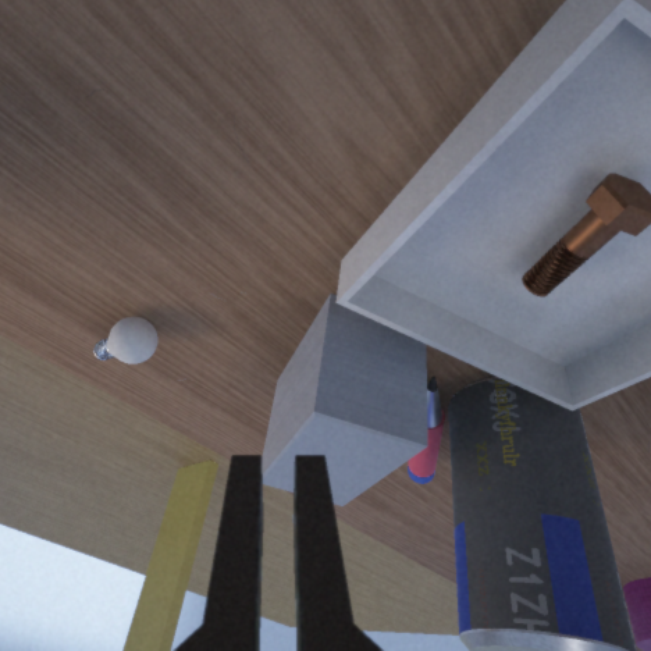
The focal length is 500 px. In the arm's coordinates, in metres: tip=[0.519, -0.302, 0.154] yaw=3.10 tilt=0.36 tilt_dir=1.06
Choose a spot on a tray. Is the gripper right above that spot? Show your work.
Tray: at (541, 198)
Where the gripper would land: (330, 189)
Gap right in the image ≈ 0.074 m
Gap up in the image ≈ 0.009 m
Image right, in the arm's axes = (cos(yaw), sin(yaw)) = (cos(3.10), sin(3.10)) = (-0.999, 0.042)
Image up, in the arm's axes = (-sin(yaw), cos(yaw)) = (-0.042, -0.999)
Move = gap right · image right + gap up · image up = 0.074 · (-0.999, 0.042) + 0.009 · (-0.042, -0.999) = (-0.074, -0.006) m
New position = tip + move = (0.519, -0.302) + (-0.074, -0.006) = (0.445, -0.308) m
Distance to move = √((-0.074)² + (-0.006)²) = 0.074 m
Lined up (within 0.02 m)? 0.074 ≥ 0.02, so no
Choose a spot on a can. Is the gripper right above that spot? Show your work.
Can: at (530, 527)
Where the gripper would land: (330, 189)
Gap right in the image ≈ 0.100 m
Gap up in the image ≈ -0.098 m
Image right, in the arm's axes = (cos(yaw), sin(yaw)) = (cos(3.10), sin(3.10)) = (-0.999, 0.042)
Image up, in the arm's axes = (-sin(yaw), cos(yaw)) = (-0.042, -0.999)
Move = gap right · image right + gap up · image up = 0.100 · (-0.999, 0.042) + (-0.098) · (-0.042, -0.999) = (-0.096, 0.102) m
New position = tip + move = (0.519, -0.302) + (-0.096, 0.102) = (0.423, -0.200) m
Distance to move = √((-0.096)² + 0.102²) = 0.140 m
Lined up (within 0.02 m)? 0.140 ≥ 0.02, so no
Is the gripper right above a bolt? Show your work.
Bolt: at (603, 223)
Where the gripper would land: (330, 189)
Gap right in the image ≈ 0.090 m
Gap up in the image ≈ 0.012 m (measured parallel to the ground, though from here the point appears below the landing spot)
Image right, in the arm's axes = (cos(yaw), sin(yaw)) = (cos(3.10), sin(3.10)) = (-0.999, 0.042)
Image up, in the arm's axes = (-sin(yaw), cos(yaw)) = (-0.042, -0.999)
Move = gap right · image right + gap up · image up = 0.090 · (-0.999, 0.042) + 0.012 · (-0.042, -0.999) = (-0.090, -0.008) m
New position = tip + move = (0.519, -0.302) + (-0.090, -0.008) = (0.429, -0.310) m
Distance to move = √((-0.090)² + (-0.008)²) = 0.090 m
Lined up (within 0.02 m)? 0.090 ≥ 0.02, so no
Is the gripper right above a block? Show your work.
Block: at (348, 402)
Where the gripper would land: (330, 189)
Gap right in the image ≈ 0.019 m
Gap up in the image ≈ -0.060 m
Image right, in the arm's axes = (cos(yaw), sin(yaw)) = (cos(3.10), sin(3.10)) = (-0.999, 0.042)
Image up, in the arm's axes = (-sin(yaw), cos(yaw)) = (-0.042, -0.999)
Move = gap right · image right + gap up · image up = 0.019 · (-0.999, 0.042) + (-0.060) · (-0.042, -0.999) = (-0.016, 0.061) m
New position = tip + move = (0.519, -0.302) + (-0.016, 0.061) = (0.503, -0.241) m
Distance to move = √((-0.016)² + 0.061²) = 0.063 m
Lined up (within 0.02 m)? 0.063 ≥ 0.02, so no
